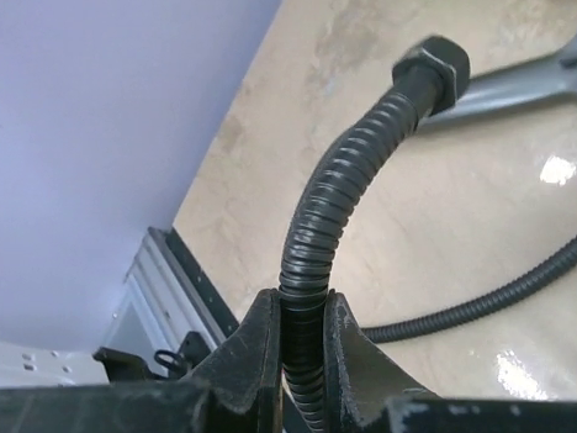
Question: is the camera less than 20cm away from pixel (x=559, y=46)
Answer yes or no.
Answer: No.

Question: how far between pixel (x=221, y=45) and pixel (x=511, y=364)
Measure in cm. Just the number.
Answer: 48.9

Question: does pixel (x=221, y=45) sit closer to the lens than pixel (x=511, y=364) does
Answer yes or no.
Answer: No.

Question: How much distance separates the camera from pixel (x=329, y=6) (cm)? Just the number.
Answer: 51.9

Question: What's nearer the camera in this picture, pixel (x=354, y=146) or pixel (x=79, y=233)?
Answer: pixel (x=354, y=146)

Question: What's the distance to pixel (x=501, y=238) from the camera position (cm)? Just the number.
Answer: 32.5

